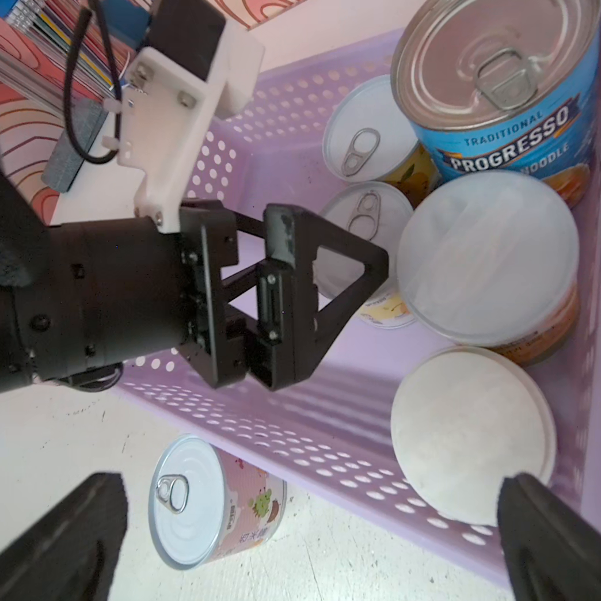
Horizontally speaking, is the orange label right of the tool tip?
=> yes
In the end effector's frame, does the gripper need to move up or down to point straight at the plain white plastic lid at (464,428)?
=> Shift down.
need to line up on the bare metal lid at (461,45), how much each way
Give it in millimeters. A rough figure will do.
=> Correction is 67 millimetres right and 97 millimetres up.
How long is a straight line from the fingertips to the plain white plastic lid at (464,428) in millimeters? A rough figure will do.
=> 96 millimetres away.
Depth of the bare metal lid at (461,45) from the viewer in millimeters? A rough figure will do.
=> Estimated at 183 millimetres.
